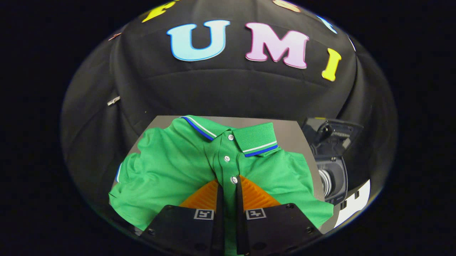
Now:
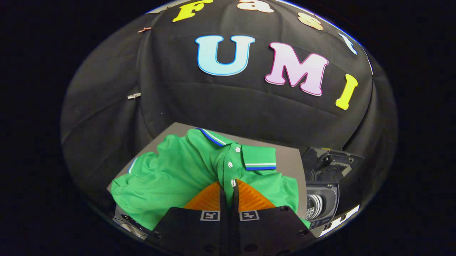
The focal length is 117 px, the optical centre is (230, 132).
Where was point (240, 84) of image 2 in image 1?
[220, 65]
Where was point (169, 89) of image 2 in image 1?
[147, 85]
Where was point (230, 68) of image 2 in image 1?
[207, 52]
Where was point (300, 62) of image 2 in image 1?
[280, 38]
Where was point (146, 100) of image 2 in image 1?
[126, 102]
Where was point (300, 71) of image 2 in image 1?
[281, 47]
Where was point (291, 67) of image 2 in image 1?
[271, 44]
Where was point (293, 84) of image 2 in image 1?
[275, 59]
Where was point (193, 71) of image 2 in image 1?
[170, 62]
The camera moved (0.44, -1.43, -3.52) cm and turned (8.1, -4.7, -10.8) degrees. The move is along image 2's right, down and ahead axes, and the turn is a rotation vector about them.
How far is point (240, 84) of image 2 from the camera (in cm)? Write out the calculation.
Same point in image 1: (220, 65)
Lens distortion: too large to triangulate
Depth by eye ~ 62.4 cm
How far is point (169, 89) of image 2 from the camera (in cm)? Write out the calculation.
Same point in image 1: (147, 85)
Lens distortion: too large to triangulate
Depth by eye ~ 68.3 cm
